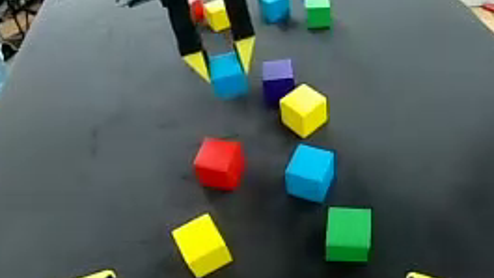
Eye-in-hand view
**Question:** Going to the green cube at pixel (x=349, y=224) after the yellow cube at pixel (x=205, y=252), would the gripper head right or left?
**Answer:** right

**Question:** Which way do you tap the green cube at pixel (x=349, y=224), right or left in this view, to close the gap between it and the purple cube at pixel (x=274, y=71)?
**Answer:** left

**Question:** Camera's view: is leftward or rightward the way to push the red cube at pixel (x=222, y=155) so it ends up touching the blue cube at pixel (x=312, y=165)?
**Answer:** rightward

